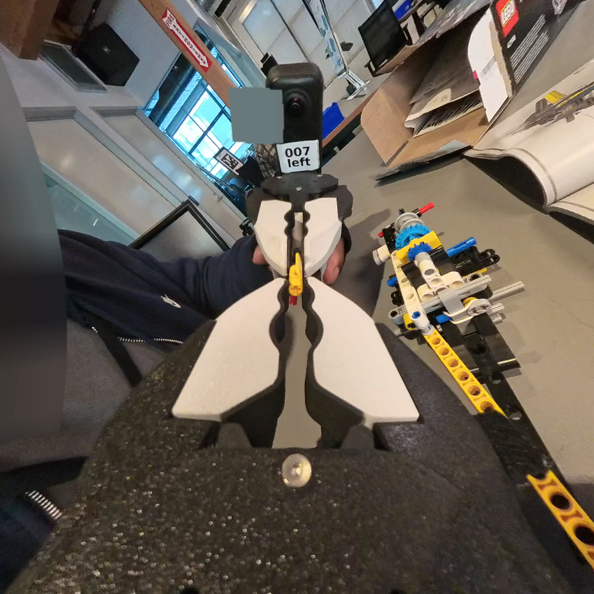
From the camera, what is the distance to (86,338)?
0.254m

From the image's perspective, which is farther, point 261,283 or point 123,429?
point 261,283

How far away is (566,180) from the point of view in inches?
5.94

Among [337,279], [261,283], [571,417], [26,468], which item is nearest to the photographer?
[571,417]

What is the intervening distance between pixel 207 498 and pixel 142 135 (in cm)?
450.9

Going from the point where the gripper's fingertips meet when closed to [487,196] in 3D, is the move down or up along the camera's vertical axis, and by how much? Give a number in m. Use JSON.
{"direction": "up", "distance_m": 0.077}

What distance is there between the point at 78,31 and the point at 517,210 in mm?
5064

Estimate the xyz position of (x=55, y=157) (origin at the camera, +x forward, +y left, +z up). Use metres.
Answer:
(2.153, 2.086, 1.207)

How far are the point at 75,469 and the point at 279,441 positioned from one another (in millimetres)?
160

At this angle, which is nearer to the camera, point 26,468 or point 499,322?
point 499,322

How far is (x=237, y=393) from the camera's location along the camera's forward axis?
68 mm

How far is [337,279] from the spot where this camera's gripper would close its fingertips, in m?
0.157

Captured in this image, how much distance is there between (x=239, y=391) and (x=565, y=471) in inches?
5.14

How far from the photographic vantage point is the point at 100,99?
9.568 ft

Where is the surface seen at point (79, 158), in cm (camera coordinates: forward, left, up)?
(235.2, 204.8, 131.0)

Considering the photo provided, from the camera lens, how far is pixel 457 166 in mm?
269

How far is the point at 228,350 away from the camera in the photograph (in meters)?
0.082

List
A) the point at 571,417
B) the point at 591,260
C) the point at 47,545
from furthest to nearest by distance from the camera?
1. the point at 591,260
2. the point at 571,417
3. the point at 47,545

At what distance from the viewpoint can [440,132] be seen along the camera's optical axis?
0.341 metres

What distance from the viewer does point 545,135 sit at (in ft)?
0.522

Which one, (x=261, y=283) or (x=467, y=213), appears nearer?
(x=467, y=213)

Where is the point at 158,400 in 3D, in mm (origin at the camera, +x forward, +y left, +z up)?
(66, 37, -28)

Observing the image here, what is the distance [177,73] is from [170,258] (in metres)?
4.523

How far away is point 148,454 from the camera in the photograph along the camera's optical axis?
5.5 centimetres

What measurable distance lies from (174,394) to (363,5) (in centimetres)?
656.8

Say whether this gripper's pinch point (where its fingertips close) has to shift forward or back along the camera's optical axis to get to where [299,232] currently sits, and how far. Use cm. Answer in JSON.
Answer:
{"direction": "forward", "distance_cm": 8.7}

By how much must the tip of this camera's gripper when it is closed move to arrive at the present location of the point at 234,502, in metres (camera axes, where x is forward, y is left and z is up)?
(-0.099, 0.011, -0.046)
